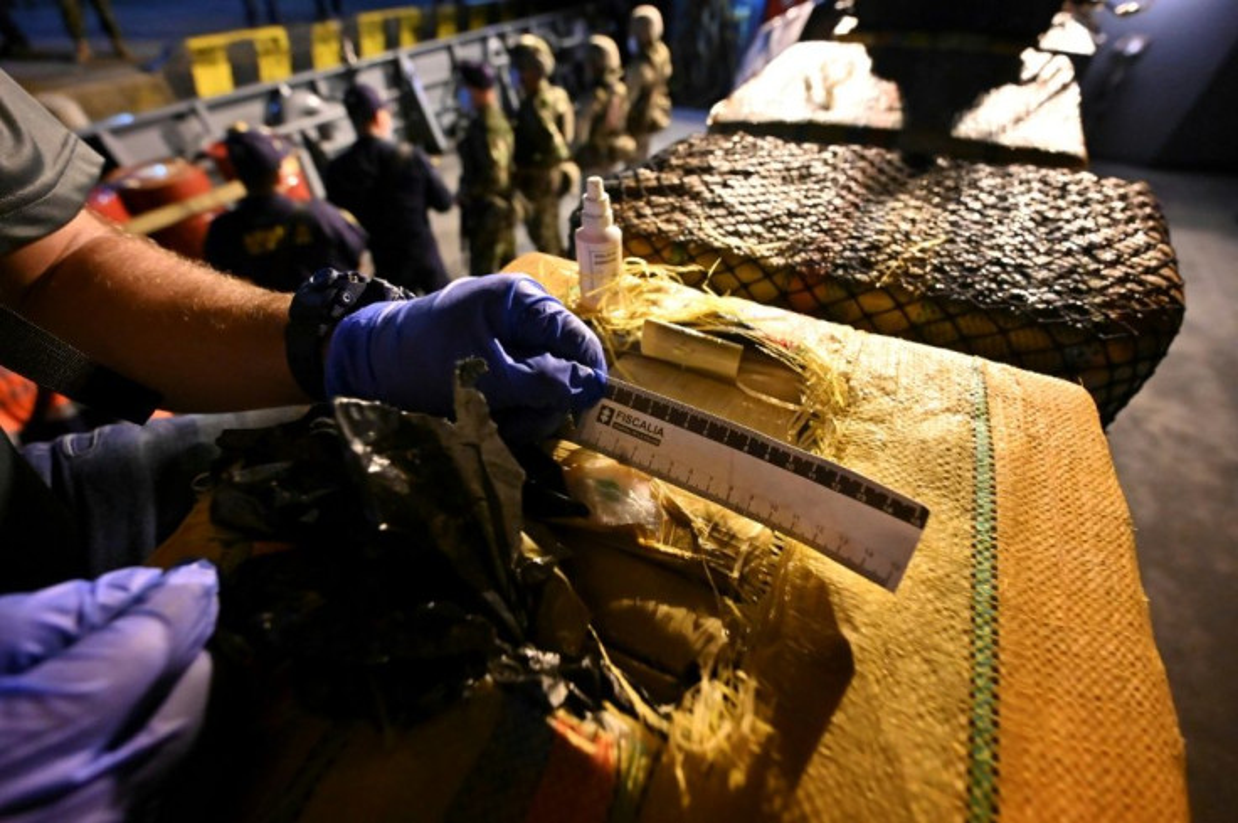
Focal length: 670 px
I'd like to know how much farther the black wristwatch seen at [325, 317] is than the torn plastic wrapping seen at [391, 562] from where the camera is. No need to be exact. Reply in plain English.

Something like 9 centimetres.

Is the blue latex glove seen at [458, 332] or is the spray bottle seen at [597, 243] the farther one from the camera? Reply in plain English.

The spray bottle sits farther back.

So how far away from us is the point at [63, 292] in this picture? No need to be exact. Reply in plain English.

Around 36 centimetres.

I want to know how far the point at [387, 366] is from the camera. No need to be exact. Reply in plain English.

Its depth is about 31 centimetres.

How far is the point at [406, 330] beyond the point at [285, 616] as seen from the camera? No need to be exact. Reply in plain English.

9 centimetres, approximately.

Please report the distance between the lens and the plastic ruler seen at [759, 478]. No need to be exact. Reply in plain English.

Depth: 26 centimetres.

